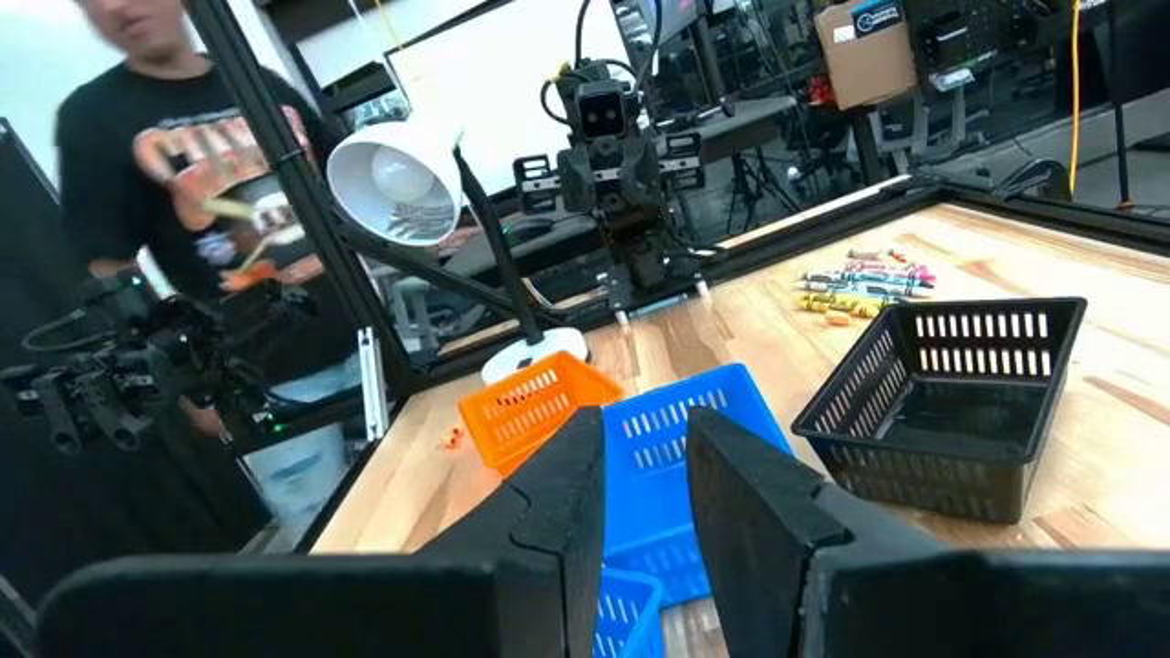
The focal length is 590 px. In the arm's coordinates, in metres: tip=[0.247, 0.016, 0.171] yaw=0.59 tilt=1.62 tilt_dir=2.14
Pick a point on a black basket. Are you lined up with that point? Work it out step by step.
Black basket: at (924, 421)
Where the gripper would land if lowered straight down: below the image
Error right in the image ≈ 0.142 m
Error up in the image ≈ 0.239 m
Image right, in the arm's axes = (cos(yaw), sin(yaw)) = (cos(0.59), sin(0.59)) = (0.831, 0.556)
Image up, in the arm's axes = (-sin(yaw), cos(yaw)) = (-0.556, 0.831)
Move = error right × image right + error up × image up = 0.142 × (0.831, 0.556) + 0.239 × (-0.556, 0.831) = (-0.015, 0.278) m
Goal = tip + move = (0.247, 0.016) + (-0.015, 0.278) = (0.232, 0.294) m
Distance to move = √((-0.015)² + 0.278²) = 0.278 m
Lined up (within 0.02 m)? 0.278 ≥ 0.02, so no
